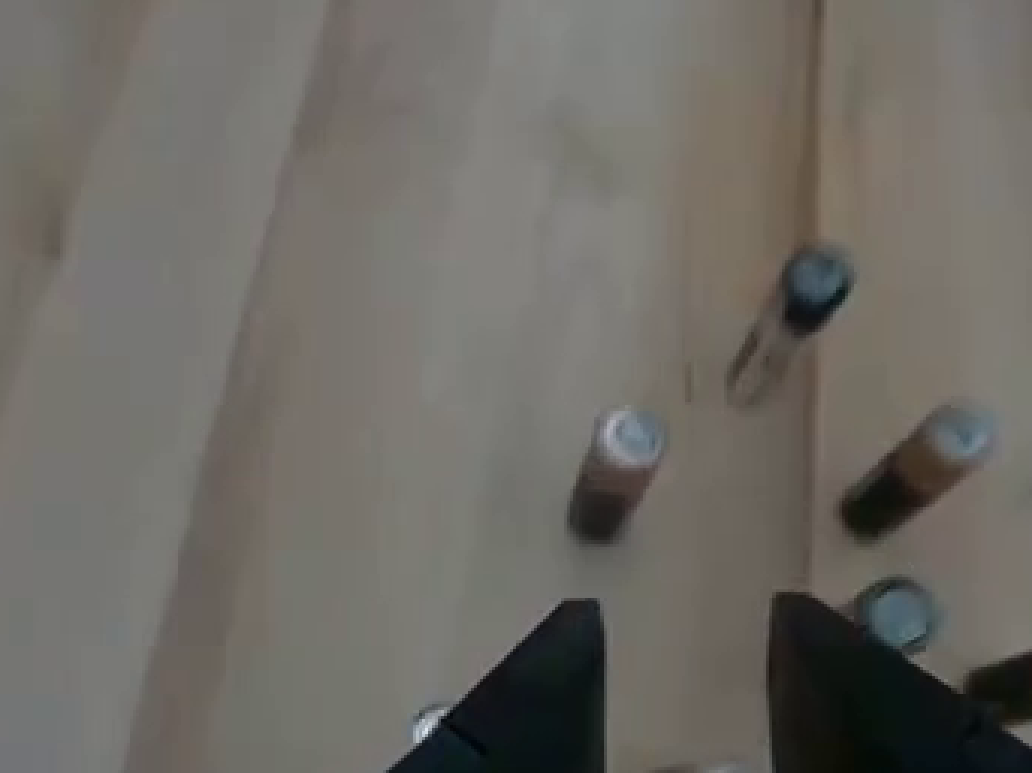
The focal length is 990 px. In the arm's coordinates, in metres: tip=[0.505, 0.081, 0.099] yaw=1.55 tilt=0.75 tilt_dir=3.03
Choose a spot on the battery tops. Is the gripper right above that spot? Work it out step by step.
Battery tops: pixel (623, 472)
Going straight down, the gripper lands at: (581, 747)
Offset right in the image ~ 0.003 m
Offset up in the image ~ 0.043 m
Image right, in the arm's axes = (cos(yaw), sin(yaw)) = (cos(1.55), sin(1.55)) = (0.021, 1.000)
Image up, in the arm's axes = (-sin(yaw), cos(yaw)) = (-1.000, 0.021)
Move = offset right * image right + offset up * image up = 0.003 * (0.021, 1.000) + 0.043 * (-1.000, 0.021) = (-0.043, 0.004) m
Target = tip + move = (0.505, 0.081) + (-0.043, 0.004) = (0.462, 0.085) m
Length of the move = sqrt((-0.043)**2 + 0.004**2) = 0.043 m
Lined up (within 0.02 m)? 0.043 >= 0.02, so no
